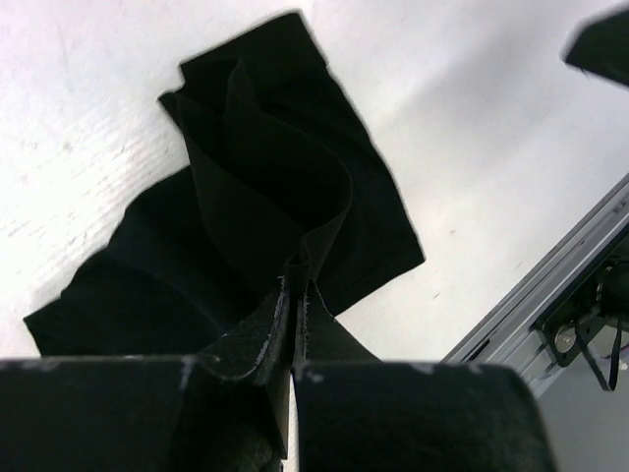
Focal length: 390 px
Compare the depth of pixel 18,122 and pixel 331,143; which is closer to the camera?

pixel 18,122

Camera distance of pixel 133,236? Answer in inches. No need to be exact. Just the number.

9

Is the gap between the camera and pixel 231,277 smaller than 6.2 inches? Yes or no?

No

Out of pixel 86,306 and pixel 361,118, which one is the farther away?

pixel 361,118

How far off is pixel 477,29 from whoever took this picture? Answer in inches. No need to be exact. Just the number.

12

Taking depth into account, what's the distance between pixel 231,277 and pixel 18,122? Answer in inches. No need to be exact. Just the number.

6

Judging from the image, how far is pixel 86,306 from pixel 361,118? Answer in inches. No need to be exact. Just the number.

9

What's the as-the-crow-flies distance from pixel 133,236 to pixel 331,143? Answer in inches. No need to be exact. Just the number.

6

